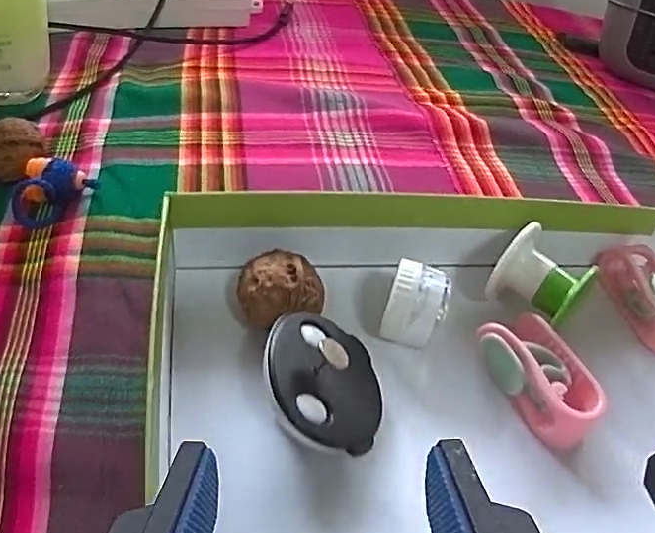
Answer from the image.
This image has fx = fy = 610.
> Depth to the point at (129,269), please. In mm, please. Tell me briefly.
Roughly 215 millimetres.
> Give me the depth of the point at (480,519). In mm, please. Tell me briefly.
It's about 91 millimetres away.
> Along the optical axis, what's the offset from the point at (176,365) to the point at (652,31) (mm)? Tell me briefly.
by 195 millimetres
> Please give distance of the point at (176,365) from the point at (293,165). In mm, please. Tell me briefly.
About 118 millimetres, straight-line.
> Is the point at (311,392) nearer the camera than the point at (523,265) is?
Yes.
> is the point at (293,165) closer than 100 millimetres to the camera
No.
